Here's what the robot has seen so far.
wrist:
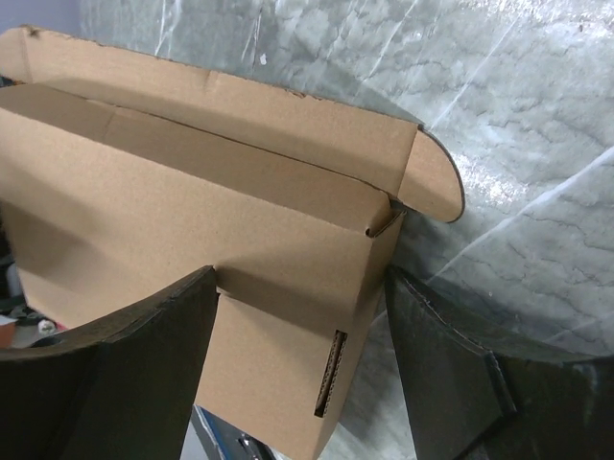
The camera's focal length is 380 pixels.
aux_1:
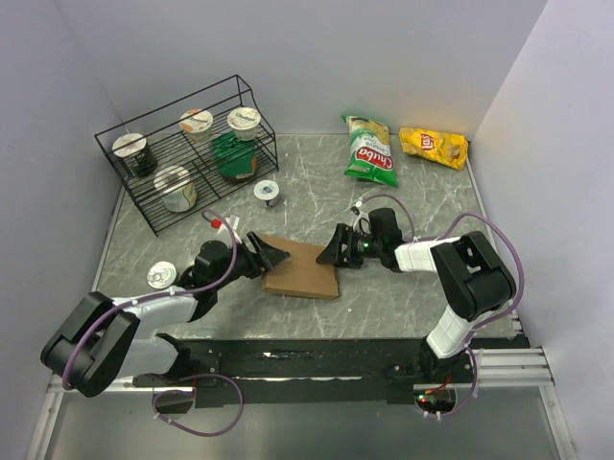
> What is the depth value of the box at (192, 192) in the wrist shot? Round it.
0.14 m
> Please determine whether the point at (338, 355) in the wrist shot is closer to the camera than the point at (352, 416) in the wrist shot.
Yes
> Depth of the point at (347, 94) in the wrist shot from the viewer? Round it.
0.15 m
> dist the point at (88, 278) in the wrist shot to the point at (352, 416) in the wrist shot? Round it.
0.15 m
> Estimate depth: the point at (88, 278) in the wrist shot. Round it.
0.19 m
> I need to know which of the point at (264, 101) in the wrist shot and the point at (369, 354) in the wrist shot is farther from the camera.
The point at (369, 354) in the wrist shot
